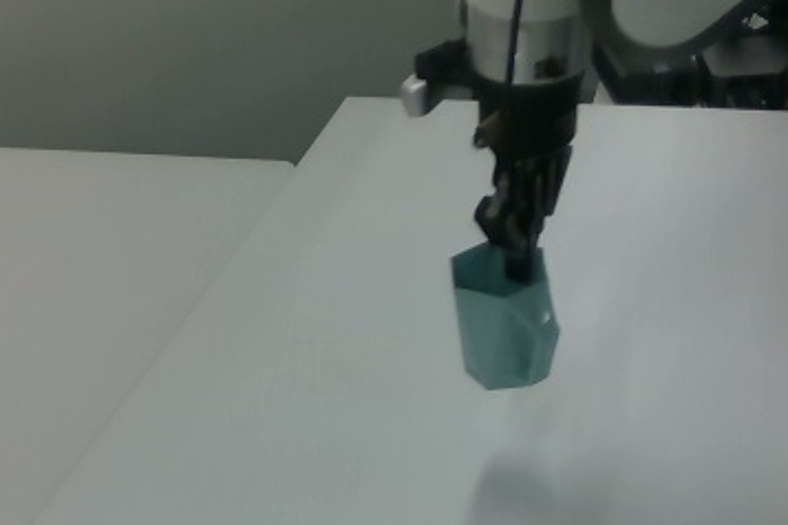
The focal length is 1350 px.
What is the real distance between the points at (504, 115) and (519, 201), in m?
0.078
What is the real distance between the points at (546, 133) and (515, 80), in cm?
5.2
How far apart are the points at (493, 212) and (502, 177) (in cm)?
2.9
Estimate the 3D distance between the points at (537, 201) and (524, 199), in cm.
1.4
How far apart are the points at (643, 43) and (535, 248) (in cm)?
27.7
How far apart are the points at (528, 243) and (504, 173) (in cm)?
8.2
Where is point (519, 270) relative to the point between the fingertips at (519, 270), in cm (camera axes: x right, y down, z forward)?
-0.4, 0.3, -2.0
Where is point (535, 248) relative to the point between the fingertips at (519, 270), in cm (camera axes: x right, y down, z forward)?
0.9, -1.6, -1.8
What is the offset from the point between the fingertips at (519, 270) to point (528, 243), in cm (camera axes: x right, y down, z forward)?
0.1, -1.7, -3.2
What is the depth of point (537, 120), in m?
0.988
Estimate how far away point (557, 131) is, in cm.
99.9
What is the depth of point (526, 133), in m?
0.997
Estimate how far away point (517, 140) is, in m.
1.002
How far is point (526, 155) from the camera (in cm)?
101.9
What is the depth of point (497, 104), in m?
0.994
